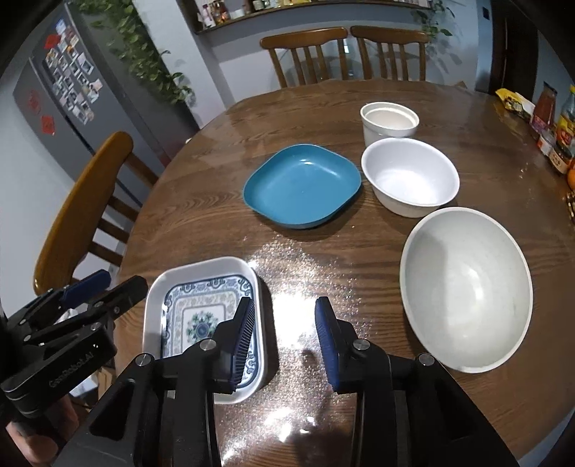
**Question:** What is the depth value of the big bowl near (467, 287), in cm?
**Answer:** approximately 16.3 centimetres

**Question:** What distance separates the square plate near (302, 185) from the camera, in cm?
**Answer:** approximately 28.2 centimetres

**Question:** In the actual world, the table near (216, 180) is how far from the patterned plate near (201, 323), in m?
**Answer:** approximately 0.234 metres

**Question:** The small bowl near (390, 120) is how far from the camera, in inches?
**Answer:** approximately 10.4 inches

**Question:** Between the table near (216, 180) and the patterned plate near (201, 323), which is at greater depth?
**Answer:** the table

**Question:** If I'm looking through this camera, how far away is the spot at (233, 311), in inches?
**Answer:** approximately 8.4 inches

